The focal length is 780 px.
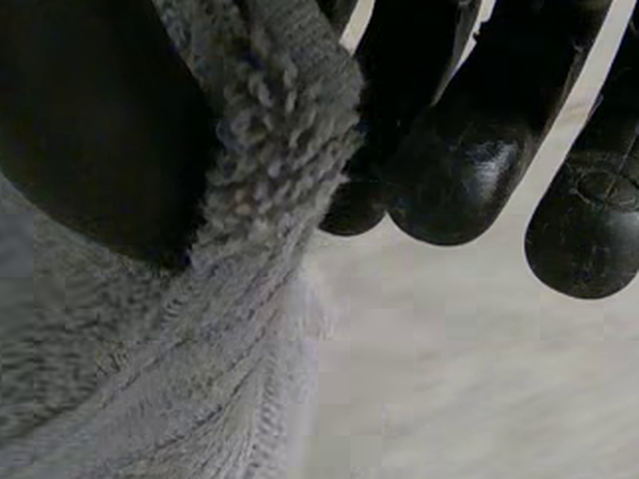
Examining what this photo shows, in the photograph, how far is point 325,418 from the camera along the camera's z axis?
0.55 metres

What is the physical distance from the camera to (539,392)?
571 millimetres

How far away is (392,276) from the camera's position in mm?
592

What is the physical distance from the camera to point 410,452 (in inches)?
21.39

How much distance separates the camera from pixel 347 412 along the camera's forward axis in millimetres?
548

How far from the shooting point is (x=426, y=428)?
0.55 metres

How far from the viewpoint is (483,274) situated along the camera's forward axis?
23.72 inches

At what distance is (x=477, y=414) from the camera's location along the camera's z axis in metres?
0.56

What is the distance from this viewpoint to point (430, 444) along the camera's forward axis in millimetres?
547

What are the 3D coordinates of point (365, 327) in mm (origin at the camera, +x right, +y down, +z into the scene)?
(34, 66, 576)
